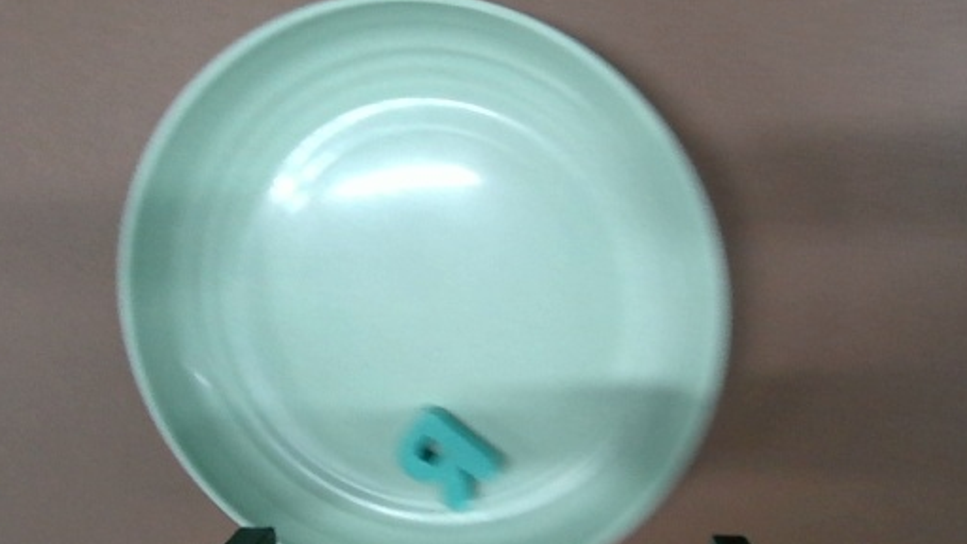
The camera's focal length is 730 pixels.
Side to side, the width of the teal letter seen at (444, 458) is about 3.3 centimetres.
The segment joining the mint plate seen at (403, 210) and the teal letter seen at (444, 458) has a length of 8.9 centimetres.
